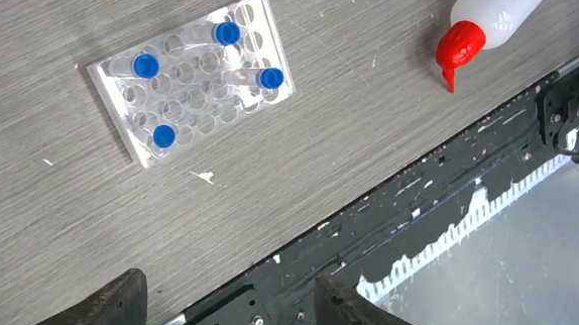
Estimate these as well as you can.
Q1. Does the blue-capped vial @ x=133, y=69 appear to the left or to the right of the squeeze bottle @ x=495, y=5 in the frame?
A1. Left.

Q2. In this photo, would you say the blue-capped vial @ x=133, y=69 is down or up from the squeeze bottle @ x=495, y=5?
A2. Down.

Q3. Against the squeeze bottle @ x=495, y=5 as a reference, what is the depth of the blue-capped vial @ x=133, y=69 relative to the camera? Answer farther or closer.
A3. Closer.

